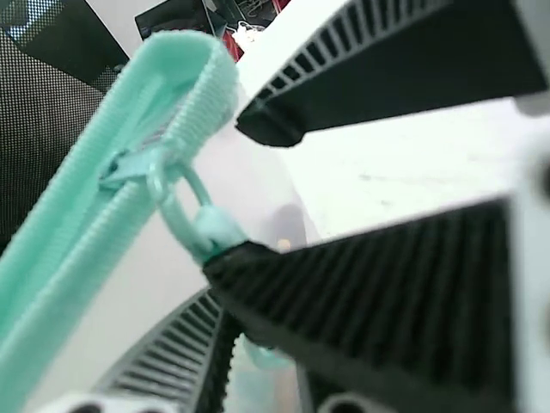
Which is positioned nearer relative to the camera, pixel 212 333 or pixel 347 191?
pixel 212 333

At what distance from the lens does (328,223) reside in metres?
0.314

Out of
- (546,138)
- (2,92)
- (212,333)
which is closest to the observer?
(212,333)

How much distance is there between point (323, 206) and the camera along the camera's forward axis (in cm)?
32.5

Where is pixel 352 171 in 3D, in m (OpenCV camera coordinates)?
(0.066, -0.031, 0.331)

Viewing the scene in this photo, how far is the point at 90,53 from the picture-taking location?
67.4 centimetres

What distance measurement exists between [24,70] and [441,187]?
644 millimetres

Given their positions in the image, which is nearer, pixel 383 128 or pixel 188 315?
pixel 188 315

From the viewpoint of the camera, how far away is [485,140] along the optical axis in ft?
0.957

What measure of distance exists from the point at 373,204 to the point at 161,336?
23.7 centimetres

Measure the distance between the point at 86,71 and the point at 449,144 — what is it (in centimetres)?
63.5

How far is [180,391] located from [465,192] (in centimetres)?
25.3

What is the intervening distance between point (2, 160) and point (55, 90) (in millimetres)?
146

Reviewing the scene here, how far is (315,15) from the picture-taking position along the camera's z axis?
49.9 centimetres

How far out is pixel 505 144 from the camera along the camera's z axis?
0.282m

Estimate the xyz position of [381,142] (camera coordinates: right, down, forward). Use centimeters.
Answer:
(9.1, -5.6, 33.6)

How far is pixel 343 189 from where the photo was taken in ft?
1.069

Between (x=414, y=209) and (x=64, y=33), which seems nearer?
(x=414, y=209)

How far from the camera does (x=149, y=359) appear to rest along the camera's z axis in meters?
0.087

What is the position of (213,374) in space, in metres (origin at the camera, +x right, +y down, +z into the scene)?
(-0.014, 0.038, 0.090)

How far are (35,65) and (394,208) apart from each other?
2.027 feet

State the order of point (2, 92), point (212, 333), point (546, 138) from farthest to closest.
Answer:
point (2, 92), point (546, 138), point (212, 333)

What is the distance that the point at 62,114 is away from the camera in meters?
0.691
